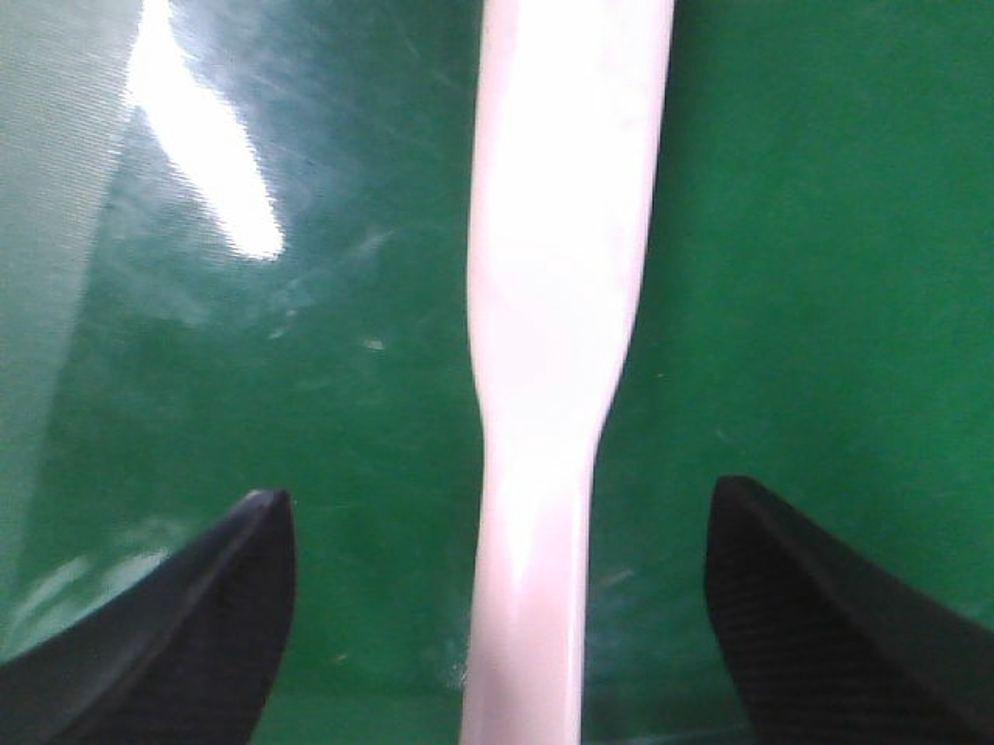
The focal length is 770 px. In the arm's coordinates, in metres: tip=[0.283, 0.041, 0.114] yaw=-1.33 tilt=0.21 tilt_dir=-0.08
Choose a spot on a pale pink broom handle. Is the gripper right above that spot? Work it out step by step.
Pale pink broom handle: pixel (570, 69)
Where the gripper would land: (479, 445)
Gap right in the image ≈ 0.016 m
Gap up in the image ≈ 0.079 m
Image right, in the arm's axes = (cos(yaw), sin(yaw)) = (cos(-1.33), sin(-1.33)) = (0.238, -0.971)
Image up, in the arm's axes = (-sin(yaw), cos(yaw)) = (0.971, 0.238)
Move = gap right * image right + gap up * image up = 0.016 * (0.238, -0.971) + 0.079 * (0.971, 0.238) = (0.081, 0.003) m
New position = tip + move = (0.283, 0.041) + (0.081, 0.003) = (0.364, 0.044) m
Length of the move = sqrt(0.081^2 + 0.003^2) = 0.081 m
Lined up (within 0.02 m)? 0.081 >= 0.02, so no
